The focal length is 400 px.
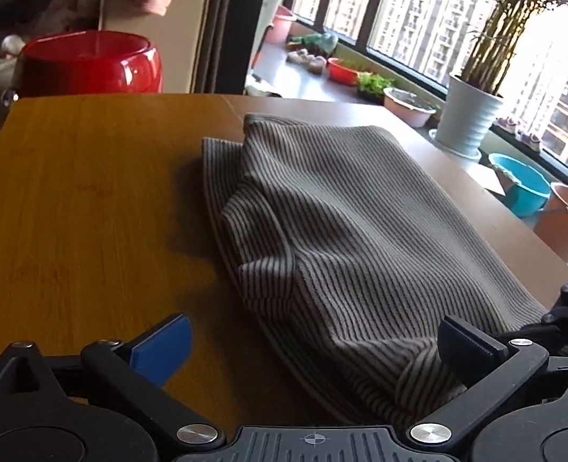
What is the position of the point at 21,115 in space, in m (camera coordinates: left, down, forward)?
(0.292, -0.124, 0.354)

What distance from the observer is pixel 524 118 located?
186.5 centimetres

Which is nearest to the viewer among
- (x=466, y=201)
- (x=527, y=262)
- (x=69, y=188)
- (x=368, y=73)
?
(x=69, y=188)

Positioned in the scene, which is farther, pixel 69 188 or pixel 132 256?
pixel 69 188

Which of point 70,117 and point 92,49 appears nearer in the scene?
point 70,117

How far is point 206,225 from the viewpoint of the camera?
28.2 cm

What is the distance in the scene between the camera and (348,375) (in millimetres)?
179

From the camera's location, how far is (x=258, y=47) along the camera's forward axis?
174.6cm

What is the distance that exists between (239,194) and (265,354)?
11.1 cm

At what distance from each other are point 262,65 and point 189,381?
2.77 meters

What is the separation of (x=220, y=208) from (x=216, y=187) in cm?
2.2

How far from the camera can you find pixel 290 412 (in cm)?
18.2

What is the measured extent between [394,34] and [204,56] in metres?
2.19

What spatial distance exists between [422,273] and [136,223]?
195 millimetres

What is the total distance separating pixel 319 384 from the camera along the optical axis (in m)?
0.18

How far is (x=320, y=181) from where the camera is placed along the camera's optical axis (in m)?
0.30

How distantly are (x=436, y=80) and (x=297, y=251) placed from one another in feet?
8.69

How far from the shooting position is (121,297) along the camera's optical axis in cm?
21.5

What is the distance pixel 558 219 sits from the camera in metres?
1.35

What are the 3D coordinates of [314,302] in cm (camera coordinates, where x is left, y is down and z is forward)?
(-1.5, 3.6, 20.1)

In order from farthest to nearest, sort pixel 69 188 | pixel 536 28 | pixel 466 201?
pixel 536 28, pixel 466 201, pixel 69 188

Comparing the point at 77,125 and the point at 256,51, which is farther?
the point at 256,51

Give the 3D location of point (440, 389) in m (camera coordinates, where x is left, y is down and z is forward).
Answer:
(-0.065, 0.068, 0.149)
